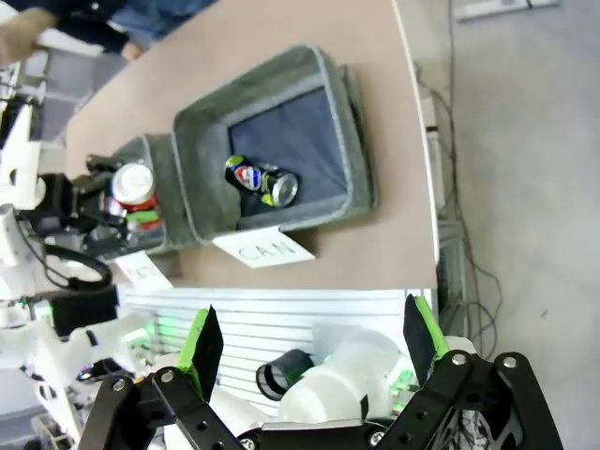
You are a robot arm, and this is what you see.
In this image, the depth of the dark blue can seen at x=261, y=181 is roughly 50.1 centimeters.
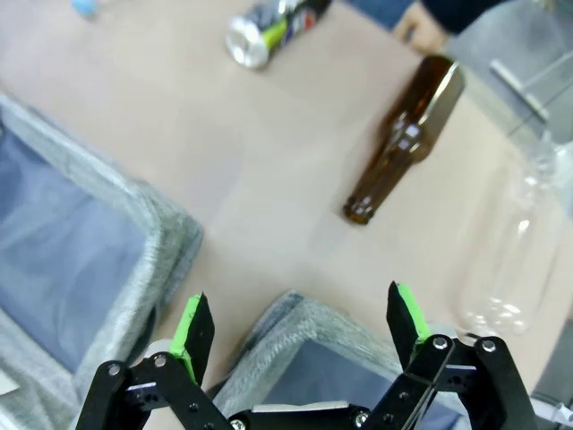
In this image, the depth of the spot at pixel x=112, y=265 is roughly 25.6 centimeters.
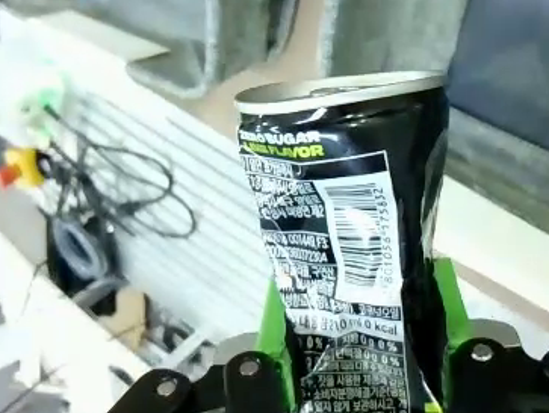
In this image, the depth of the can seen at x=347, y=236 is roughly 10.8 centimeters.
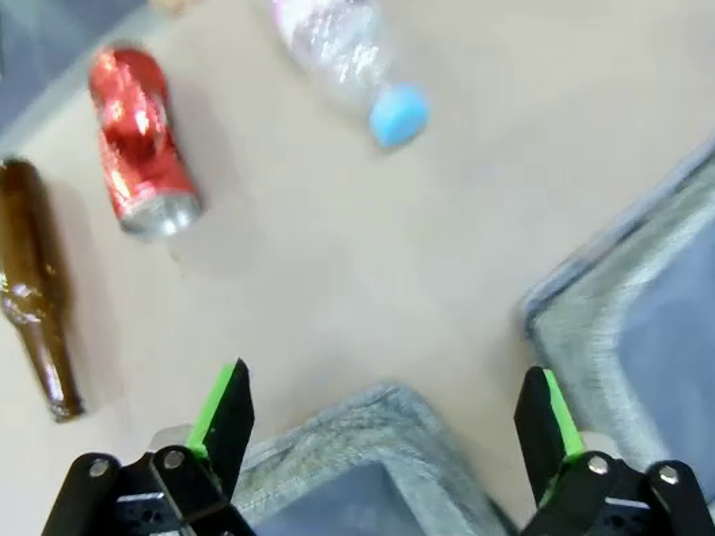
In this image, the depth of the red can seen at x=140, y=143 is roughly 27.6 centimeters.
